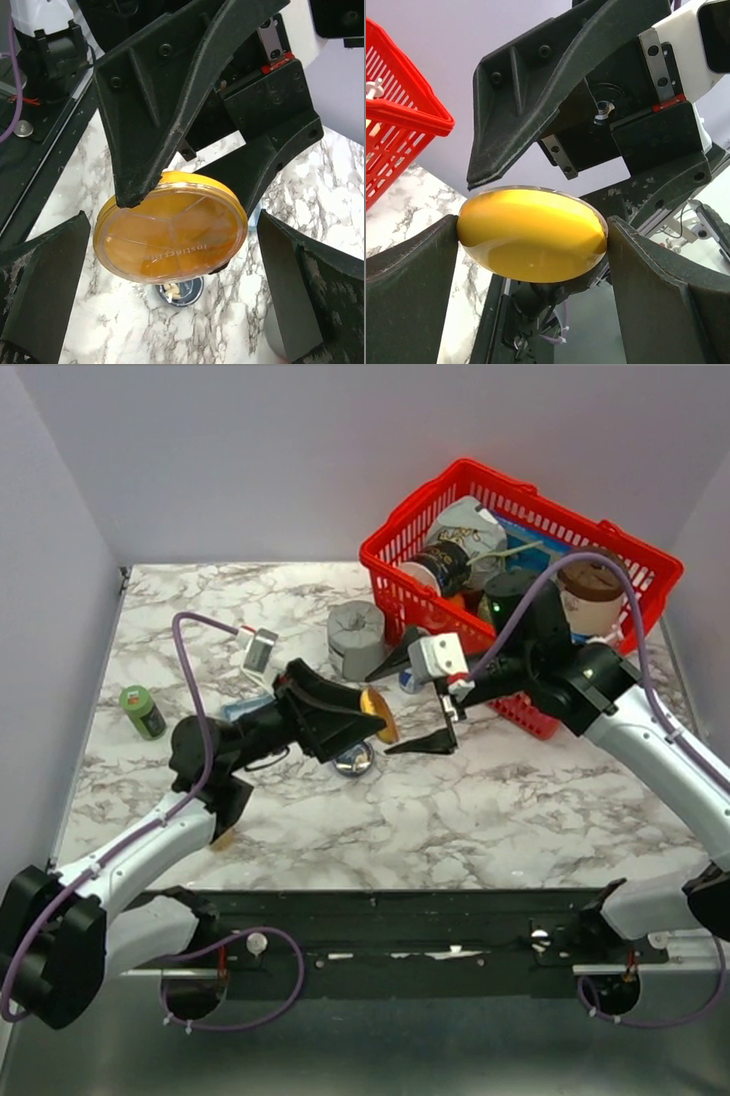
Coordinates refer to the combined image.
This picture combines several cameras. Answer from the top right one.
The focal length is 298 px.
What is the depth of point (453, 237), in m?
0.135
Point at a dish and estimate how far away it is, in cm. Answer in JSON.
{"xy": [532, 235], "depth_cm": 11.7}
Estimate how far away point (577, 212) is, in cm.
12.2
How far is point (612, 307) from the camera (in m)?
0.855
